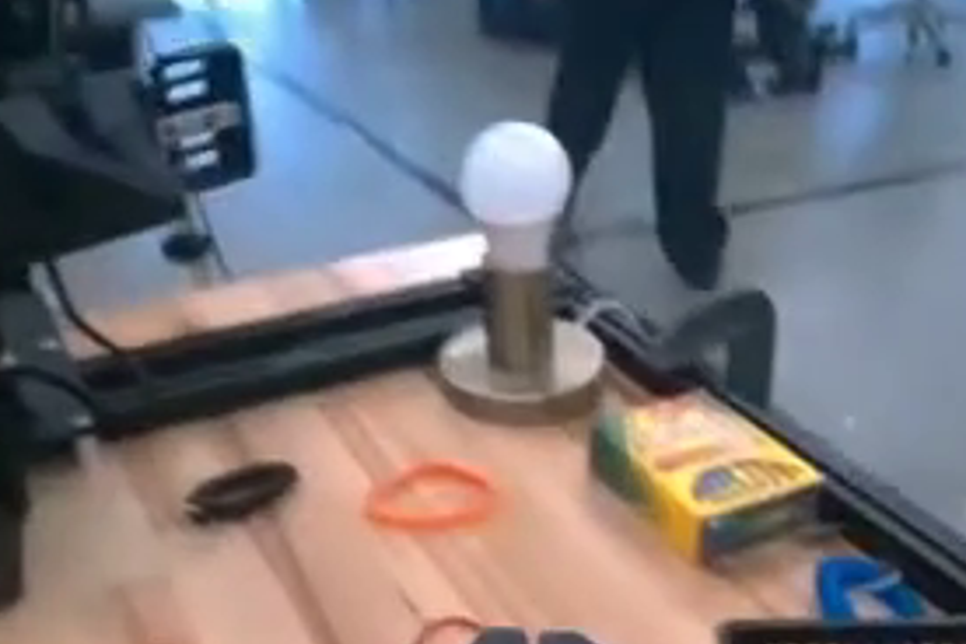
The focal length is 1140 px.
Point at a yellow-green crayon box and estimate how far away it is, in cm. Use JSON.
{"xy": [687, 460], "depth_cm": 54.9}
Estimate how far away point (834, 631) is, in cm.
40.3
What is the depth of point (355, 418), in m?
0.651
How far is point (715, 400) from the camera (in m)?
0.603
